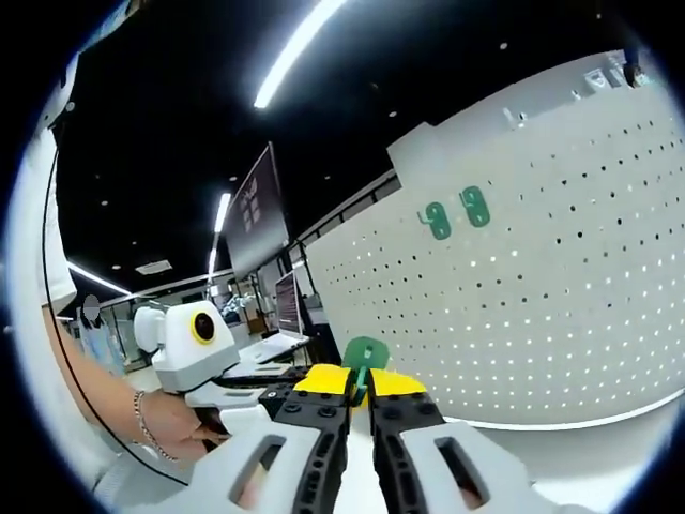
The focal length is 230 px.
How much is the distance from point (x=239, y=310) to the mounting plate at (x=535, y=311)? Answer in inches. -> 199.1 inches
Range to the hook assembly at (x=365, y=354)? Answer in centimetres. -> 12.5 centimetres
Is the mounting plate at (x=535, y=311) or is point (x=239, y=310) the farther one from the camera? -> Point (x=239, y=310)
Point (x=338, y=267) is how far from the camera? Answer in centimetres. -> 41.8 centimetres
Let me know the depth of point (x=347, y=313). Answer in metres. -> 0.431 metres
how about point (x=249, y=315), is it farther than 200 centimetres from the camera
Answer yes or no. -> Yes
